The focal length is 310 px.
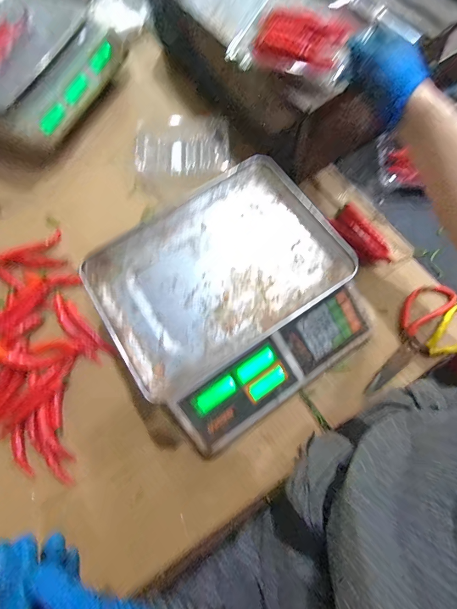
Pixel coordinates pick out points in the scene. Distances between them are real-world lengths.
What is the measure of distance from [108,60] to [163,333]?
2.073 feet

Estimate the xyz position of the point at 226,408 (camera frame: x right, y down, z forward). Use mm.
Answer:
(-2, 148, 439)

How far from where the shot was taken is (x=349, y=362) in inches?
18.93

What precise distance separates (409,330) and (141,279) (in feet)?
1.383

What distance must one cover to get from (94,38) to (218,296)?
0.615 metres

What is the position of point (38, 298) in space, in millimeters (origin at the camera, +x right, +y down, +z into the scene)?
(-327, -11, 533)

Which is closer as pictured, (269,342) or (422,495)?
(422,495)

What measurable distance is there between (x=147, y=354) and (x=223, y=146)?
1.448ft

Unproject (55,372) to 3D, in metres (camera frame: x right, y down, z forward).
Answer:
(-0.277, 0.109, 0.494)

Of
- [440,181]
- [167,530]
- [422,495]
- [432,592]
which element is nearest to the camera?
[432,592]

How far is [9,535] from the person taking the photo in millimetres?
421

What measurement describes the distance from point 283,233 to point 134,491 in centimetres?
43.0

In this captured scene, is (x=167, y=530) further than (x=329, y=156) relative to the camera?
No

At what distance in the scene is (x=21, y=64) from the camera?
1.903 ft

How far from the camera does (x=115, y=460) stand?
1.520ft

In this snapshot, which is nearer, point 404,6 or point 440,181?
point 440,181

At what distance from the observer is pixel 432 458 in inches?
9.68

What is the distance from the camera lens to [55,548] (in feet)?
0.812

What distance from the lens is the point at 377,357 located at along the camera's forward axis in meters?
0.483

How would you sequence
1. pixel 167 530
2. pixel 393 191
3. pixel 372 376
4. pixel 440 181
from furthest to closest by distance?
1. pixel 393 191
2. pixel 372 376
3. pixel 167 530
4. pixel 440 181

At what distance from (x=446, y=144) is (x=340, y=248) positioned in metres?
0.159

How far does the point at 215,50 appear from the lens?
551mm

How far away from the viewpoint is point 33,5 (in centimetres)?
62.3
